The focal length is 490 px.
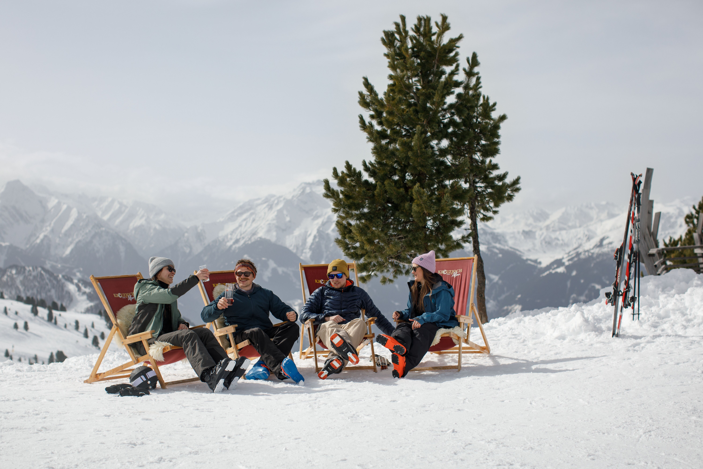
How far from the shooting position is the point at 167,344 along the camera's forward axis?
4488mm

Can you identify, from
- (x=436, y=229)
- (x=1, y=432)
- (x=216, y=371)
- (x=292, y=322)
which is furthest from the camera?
(x=436, y=229)

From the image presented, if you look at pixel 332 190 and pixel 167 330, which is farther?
pixel 332 190

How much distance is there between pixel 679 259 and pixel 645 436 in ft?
31.7

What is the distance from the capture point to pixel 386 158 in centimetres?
1088

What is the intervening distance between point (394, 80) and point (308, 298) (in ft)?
23.2

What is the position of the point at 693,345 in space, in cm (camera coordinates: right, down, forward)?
(365, 118, 526)

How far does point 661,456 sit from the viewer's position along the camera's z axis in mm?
2502

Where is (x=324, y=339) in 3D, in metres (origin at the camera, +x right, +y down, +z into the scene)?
(-0.28, 1.08, 5.05)

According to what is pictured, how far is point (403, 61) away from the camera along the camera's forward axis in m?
11.1

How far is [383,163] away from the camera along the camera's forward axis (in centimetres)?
1123

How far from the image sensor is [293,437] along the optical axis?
2.86 metres

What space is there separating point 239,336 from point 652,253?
28.9 feet

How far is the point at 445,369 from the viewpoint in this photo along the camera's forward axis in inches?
203

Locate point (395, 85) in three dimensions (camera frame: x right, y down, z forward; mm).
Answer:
(1014, -3394, 11234)

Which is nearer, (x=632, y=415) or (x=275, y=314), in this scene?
(x=632, y=415)

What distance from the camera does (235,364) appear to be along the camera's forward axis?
4199 mm

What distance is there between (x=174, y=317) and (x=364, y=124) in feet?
25.0

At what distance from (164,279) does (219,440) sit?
2.44 meters

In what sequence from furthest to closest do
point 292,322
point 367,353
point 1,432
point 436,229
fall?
point 436,229 > point 367,353 > point 292,322 > point 1,432

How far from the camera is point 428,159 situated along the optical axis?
1053 centimetres

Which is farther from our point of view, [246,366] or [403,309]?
[403,309]

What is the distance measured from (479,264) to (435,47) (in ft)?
16.2
